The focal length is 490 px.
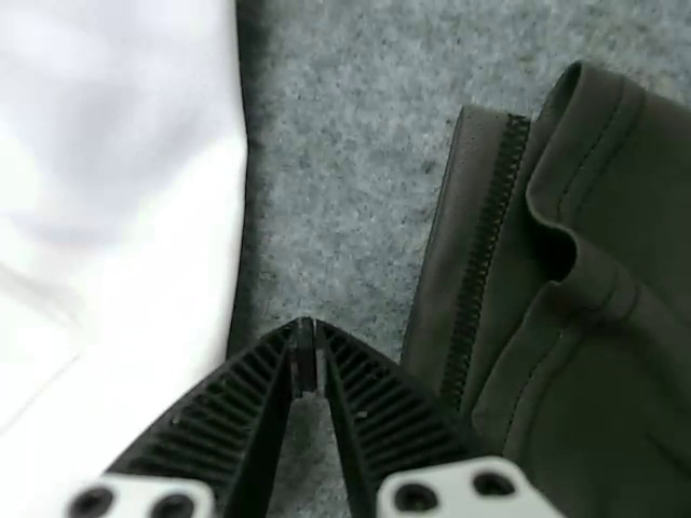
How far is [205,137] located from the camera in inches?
4.70

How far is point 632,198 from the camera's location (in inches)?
5.30

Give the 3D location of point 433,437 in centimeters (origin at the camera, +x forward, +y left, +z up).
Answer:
(8.6, -1.8, -3.2)

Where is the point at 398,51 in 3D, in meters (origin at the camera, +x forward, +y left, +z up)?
(0.134, -0.018, 0.055)

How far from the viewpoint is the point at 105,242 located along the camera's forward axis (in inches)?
4.64

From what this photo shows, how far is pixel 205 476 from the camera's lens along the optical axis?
0.261 feet

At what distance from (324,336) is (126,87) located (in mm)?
73

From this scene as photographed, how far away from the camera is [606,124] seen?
0.130m

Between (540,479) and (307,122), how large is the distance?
11.7 cm

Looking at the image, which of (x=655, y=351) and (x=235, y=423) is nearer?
(x=235, y=423)

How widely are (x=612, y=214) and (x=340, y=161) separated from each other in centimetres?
7.6

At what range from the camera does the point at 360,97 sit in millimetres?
135

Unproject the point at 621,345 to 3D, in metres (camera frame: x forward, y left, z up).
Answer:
(0.135, -0.079, -0.026)

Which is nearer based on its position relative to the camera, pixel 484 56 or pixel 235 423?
pixel 235 423

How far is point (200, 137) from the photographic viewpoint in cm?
11.9

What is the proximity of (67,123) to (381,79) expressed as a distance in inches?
3.10

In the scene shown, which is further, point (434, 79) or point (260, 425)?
point (434, 79)

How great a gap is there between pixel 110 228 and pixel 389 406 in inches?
3.02

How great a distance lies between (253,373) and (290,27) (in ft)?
0.300

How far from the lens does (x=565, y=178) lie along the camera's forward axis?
132 mm

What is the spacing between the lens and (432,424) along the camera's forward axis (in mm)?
89
